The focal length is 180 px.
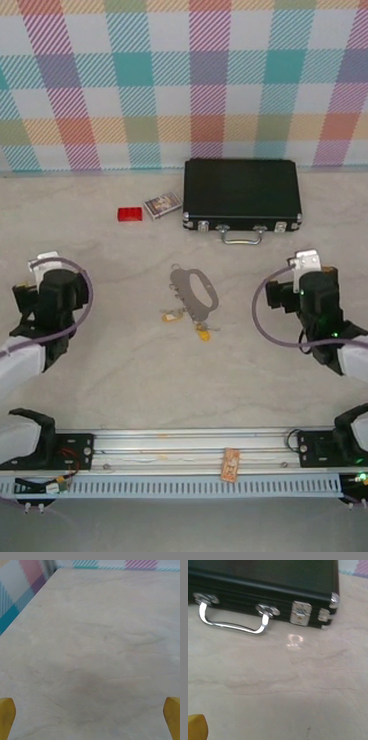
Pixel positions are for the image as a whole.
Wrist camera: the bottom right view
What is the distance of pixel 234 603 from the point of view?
11.17 inches

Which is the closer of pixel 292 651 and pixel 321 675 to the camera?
pixel 321 675

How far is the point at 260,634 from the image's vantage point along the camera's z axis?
0.28 m

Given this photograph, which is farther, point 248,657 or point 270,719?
point 248,657

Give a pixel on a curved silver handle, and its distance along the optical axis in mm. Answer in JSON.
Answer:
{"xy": [231, 624], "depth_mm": 277}

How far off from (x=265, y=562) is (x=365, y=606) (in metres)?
0.21

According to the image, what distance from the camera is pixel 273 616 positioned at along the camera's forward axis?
0.936ft

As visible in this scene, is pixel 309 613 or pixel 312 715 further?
pixel 309 613

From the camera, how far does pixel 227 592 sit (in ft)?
0.89

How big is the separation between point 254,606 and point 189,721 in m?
0.22

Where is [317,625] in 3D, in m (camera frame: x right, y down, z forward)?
(0.063, -0.039, 0.283)

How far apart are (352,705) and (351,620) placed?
16.8cm

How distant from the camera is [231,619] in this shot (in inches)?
11.60

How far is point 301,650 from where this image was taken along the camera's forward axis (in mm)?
267

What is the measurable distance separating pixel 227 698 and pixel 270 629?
127mm

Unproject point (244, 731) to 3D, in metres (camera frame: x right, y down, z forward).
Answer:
(-0.036, 0.087, 0.192)

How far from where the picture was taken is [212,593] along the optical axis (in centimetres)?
27.7

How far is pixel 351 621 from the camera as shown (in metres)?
0.32
